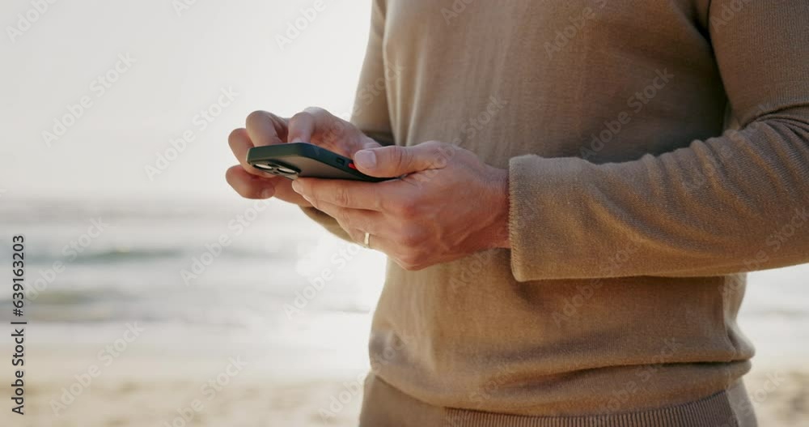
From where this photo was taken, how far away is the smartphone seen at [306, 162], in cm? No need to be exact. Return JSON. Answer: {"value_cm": 72}
